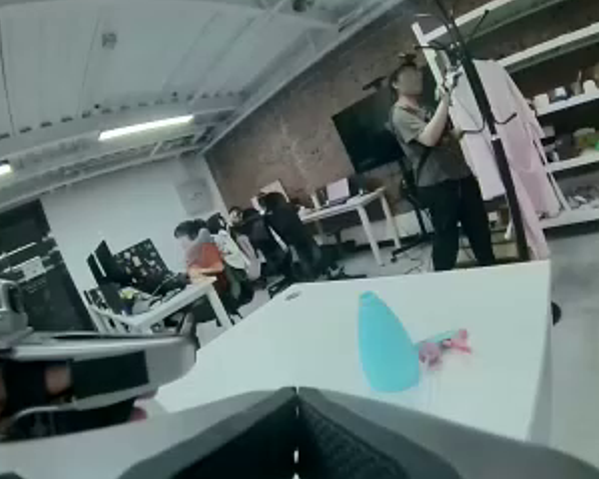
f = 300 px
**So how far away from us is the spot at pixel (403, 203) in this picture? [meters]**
3.66 m

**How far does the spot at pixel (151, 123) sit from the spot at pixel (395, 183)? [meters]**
3.26 m

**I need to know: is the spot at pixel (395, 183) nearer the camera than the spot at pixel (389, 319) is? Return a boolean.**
false

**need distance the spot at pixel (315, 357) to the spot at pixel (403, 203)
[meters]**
3.40 m

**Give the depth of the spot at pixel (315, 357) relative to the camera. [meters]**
0.59 m

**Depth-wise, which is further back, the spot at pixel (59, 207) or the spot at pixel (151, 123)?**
the spot at pixel (59, 207)

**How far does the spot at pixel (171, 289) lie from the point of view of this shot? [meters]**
2.09 m

